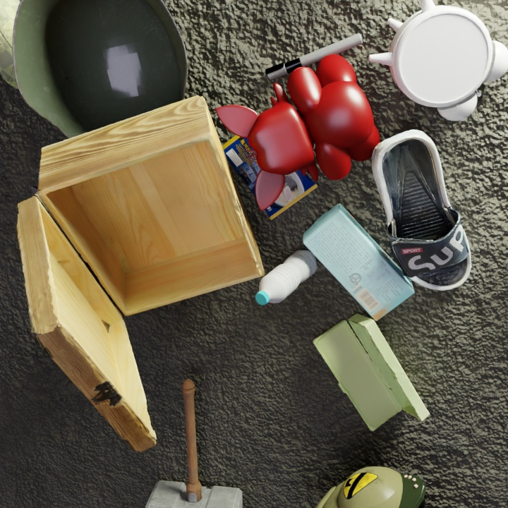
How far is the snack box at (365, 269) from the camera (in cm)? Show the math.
Opposite edges: (317, 218), (398, 306)
True span parallel to the image plane ≈ 17.9 cm
Span in the image = √((398 − 317)² + (306 − 218)²) = 120 px
Focal length ≈ 650 px
Distance = focal length × true span / span in the image = 650 × 17.9 / 120 = 97.0 cm
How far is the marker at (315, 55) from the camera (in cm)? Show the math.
Opposite edges: (265, 76), (362, 37)
True span parallel to the image plane ≈ 14.6 cm
Span in the image = √((362 − 265)² + (76 − 37)²) = 105 px
Distance = focal length × true span / span in the image = 650 × 14.6 / 105 = 90.4 cm
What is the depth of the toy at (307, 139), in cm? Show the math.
Opposite edges: (223, 124), (352, 66)
True span parallel to the image plane ≈ 19.5 cm
Span in the image = √((352 − 223)² + (124 − 66)²) = 141 px
Distance = focal length × true span / span in the image = 650 × 19.5 / 141 = 89.9 cm
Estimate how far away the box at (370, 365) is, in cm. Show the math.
Opposite edges: (356, 314), (420, 420)
True span parallel to the image plane ≈ 19.4 cm
Span in the image = √((420 − 356)² + (420 − 314)²) = 124 px
Distance = focal length × true span / span in the image = 650 × 19.4 / 124 = 101.7 cm
